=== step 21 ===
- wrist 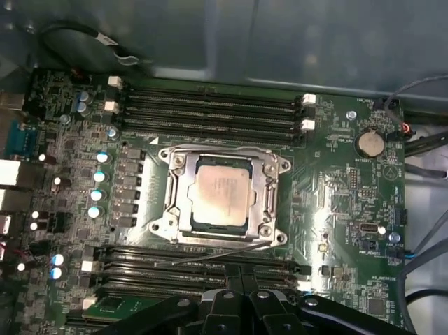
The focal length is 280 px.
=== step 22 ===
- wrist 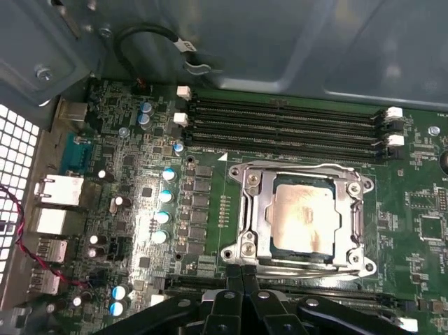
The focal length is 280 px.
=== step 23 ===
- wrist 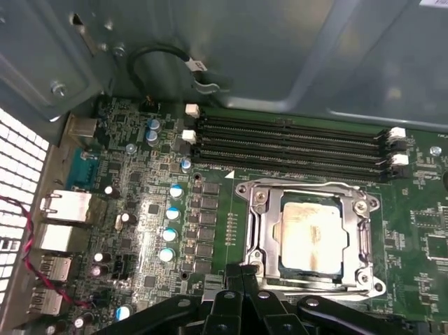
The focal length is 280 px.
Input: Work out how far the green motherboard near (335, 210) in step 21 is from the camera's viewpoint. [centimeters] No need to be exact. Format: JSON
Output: {"estimate_cm": 21}
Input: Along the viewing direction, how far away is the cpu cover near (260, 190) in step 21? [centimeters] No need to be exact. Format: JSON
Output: {"estimate_cm": 21}
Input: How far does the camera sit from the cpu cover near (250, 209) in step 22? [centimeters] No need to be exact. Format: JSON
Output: {"estimate_cm": 18}
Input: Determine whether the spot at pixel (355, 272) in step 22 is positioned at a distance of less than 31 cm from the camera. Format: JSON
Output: {"estimate": true}
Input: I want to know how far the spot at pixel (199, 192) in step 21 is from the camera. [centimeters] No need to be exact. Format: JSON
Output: {"estimate_cm": 21}
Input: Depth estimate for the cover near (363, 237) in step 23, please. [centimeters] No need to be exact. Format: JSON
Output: {"estimate_cm": 18}
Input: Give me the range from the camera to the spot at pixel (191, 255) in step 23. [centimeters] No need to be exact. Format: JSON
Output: {"estimate_cm": 18}
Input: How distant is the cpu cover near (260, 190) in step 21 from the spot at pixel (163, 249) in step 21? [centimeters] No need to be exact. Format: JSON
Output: {"estimate_cm": 8}
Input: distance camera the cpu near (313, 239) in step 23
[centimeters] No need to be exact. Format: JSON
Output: {"estimate_cm": 18}
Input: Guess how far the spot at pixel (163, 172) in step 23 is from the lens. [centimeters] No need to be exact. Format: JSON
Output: {"estimate_cm": 20}
